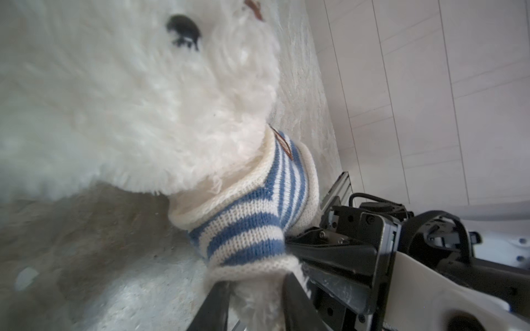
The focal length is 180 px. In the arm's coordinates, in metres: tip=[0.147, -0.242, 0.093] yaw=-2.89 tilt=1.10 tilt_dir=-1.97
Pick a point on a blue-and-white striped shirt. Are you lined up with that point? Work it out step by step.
Blue-and-white striped shirt: pixel (252, 229)
Spot straight below the gripper: (253, 283)
Gap right in the picture ≈ -0.009 m
Gap up in the picture ≈ 0.024 m
Picture right, in the arm's axes = (cos(yaw), sin(yaw)) = (cos(-2.89), sin(-2.89)) = (-0.969, -0.249)
Picture up, in the arm's axes = (-sin(yaw), cos(yaw)) = (0.249, -0.969)
Move = gap right · picture right + gap up · picture up = -0.009 · (-0.969, -0.249) + 0.024 · (0.249, -0.969) = (0.015, -0.021) m
New position = tip + move = (0.147, -0.242) + (0.015, -0.021) = (0.162, -0.263) m
Length of the move = √(0.015² + (-0.021)²) = 0.026 m
Lined up (within 0.02 m)? 0.026 ≥ 0.02, so no
